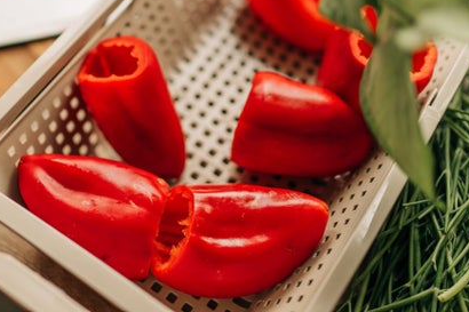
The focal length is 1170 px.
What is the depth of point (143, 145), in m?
0.71
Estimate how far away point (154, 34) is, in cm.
77.2
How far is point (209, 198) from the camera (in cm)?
64.6
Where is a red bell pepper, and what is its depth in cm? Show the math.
Location: (236, 237)
Edge pixels: (156, 253), (327, 221)
Apparent size = √((327 − 156)² + (253 − 221)²) = 174 px
Actual size ≈ 9.6 cm
Depth = focal length × actual size / apparent size = 1170 × 9.6 / 174 = 64.6 cm
